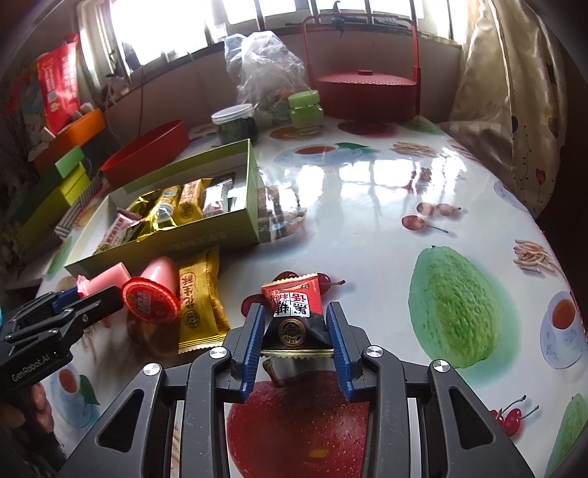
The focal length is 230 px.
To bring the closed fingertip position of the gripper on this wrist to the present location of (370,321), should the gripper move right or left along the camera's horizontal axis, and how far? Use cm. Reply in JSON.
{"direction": "right", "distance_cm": 4.5}

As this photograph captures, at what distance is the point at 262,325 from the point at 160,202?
16.0 cm

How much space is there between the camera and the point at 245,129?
0.32 metres

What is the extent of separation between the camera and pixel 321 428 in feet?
0.30

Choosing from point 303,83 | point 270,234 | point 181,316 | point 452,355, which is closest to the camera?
point 452,355

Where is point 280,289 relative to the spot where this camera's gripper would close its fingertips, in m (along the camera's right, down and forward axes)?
(-0.008, -0.014, 0.001)

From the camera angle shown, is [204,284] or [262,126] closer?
[204,284]

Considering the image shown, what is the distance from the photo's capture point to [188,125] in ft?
1.73

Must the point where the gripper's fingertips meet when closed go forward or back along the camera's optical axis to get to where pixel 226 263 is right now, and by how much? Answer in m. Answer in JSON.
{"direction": "forward", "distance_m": 0.046}

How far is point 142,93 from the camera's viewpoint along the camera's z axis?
43.0 cm

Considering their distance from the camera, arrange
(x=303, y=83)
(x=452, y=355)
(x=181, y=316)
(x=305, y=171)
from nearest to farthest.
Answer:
1. (x=452, y=355)
2. (x=181, y=316)
3. (x=305, y=171)
4. (x=303, y=83)

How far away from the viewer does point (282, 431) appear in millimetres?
92

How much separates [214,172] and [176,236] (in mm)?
146

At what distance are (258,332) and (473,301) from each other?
14.0cm

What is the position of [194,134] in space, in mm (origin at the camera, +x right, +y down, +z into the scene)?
(-244, -286, 468)

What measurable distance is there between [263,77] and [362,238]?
1.196ft

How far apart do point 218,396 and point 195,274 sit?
0.10 meters

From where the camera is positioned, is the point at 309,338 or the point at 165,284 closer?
the point at 309,338

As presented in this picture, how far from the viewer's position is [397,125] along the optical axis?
318 millimetres

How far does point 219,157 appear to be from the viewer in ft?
0.86

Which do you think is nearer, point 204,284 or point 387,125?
point 204,284

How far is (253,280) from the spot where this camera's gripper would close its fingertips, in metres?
0.04

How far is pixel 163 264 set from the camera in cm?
15.2

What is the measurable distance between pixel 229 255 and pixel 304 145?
0.20 m

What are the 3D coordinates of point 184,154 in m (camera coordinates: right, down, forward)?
(-0.212, -0.186, 0.376)

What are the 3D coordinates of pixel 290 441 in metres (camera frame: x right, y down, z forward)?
(-0.001, 0.100, 0.088)

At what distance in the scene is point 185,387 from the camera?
0.207 feet
